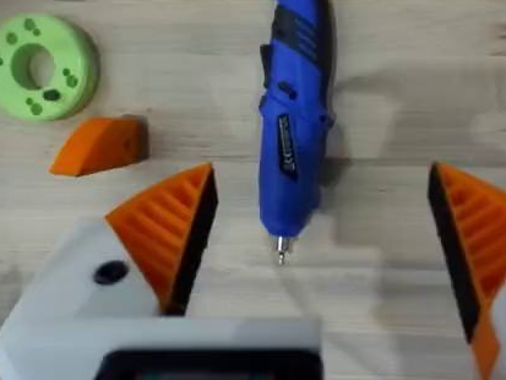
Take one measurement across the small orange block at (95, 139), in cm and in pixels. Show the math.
Real size ≈ 4.1 cm
Endpoints: (91, 118), (103, 170)
Size in the image = √((103 − 91)² + (170 − 118)²) = 53 px
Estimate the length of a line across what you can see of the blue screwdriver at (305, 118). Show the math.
Real size ≈ 5.3 cm
Endpoints: (263, 118), (331, 119)
Size in the image = √((331 − 263)² + (119 − 118)²) = 68 px
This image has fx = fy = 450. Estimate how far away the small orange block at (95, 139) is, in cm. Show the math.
Distance = focal length × real size / size in the image = 450 × 4.1 / 53 = 34.8 cm
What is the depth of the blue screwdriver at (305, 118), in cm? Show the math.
Distance = focal length × real size / size in the image = 450 × 5.3 / 68 = 35.1 cm
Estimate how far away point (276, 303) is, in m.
0.390
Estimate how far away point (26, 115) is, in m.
0.369
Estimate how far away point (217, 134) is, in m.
0.382
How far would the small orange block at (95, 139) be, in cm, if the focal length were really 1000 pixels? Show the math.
Distance = focal length × real size / size in the image = 1000 × 4.1 / 53 = 77.4 cm
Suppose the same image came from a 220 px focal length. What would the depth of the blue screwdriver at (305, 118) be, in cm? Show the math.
Distance = focal length × real size / size in the image = 220 × 5.3 / 68 = 17.1 cm
